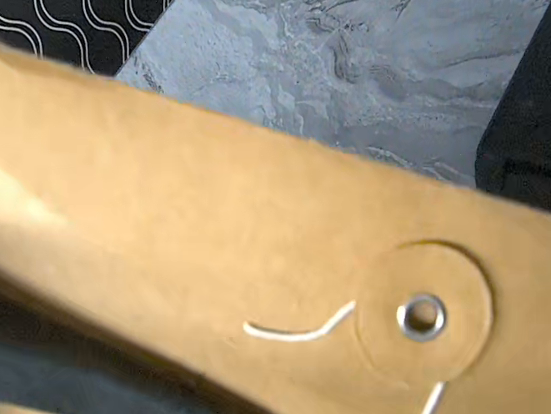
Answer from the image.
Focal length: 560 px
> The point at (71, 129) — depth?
0.098 m
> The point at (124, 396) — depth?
0.095 m
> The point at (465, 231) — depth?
0.098 m
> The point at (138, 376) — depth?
0.098 m
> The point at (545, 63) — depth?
0.374 m
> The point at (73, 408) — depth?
0.094 m
